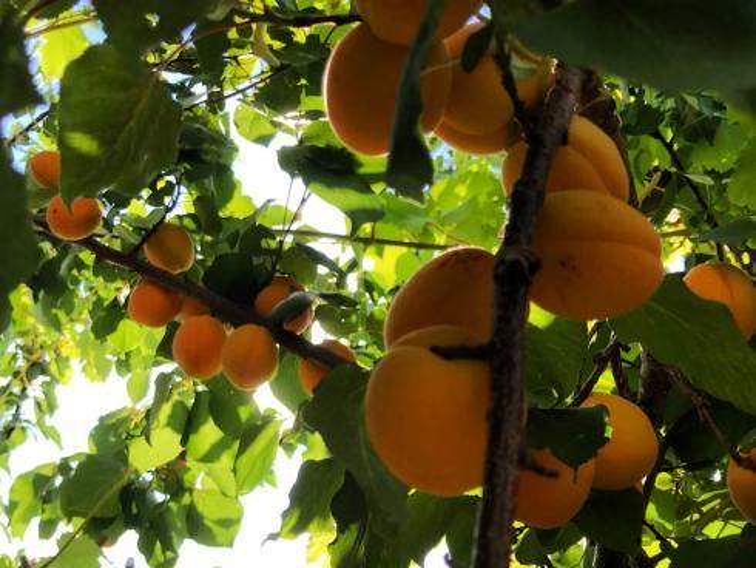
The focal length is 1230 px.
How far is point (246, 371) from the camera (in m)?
0.640
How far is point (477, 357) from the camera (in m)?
0.371
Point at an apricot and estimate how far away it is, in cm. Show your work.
Pixel: (429, 415)
Opposite edges: (418, 332), (443, 494)
Apparent span = sqrt((443 - 418)**2 + (494 - 332)**2) = 164 px
Physical span ~ 5.0 cm
Depth = focal length * physical span / apparent span = 1230 * 5.0 / 164 = 37.5 cm
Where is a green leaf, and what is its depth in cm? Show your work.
Pixel: (355, 443)
Opposite edges: (329, 375), (395, 530)
Apparent span = sqrt((395 - 329)**2 + (530 - 375)**2) = 168 px
Physical span ~ 6.1 cm
Depth = focal length * physical span / apparent span = 1230 * 6.1 / 168 = 44.7 cm
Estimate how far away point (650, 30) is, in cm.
37.2
